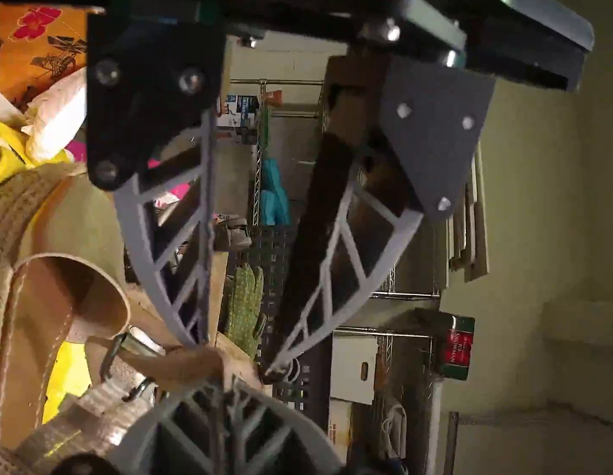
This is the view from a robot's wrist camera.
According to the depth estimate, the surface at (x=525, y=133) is 289 centimetres from the camera.
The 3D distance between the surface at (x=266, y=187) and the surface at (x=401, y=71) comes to 239 centimetres.
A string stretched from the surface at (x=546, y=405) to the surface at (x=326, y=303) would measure 312 centimetres.
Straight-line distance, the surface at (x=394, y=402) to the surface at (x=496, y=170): 163 centimetres.
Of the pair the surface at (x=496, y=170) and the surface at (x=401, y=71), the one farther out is the surface at (x=496, y=170).
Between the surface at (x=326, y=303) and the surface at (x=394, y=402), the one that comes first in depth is the surface at (x=326, y=303).
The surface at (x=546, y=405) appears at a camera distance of 261 centimetres.
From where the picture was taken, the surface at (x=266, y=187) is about 245 centimetres away.
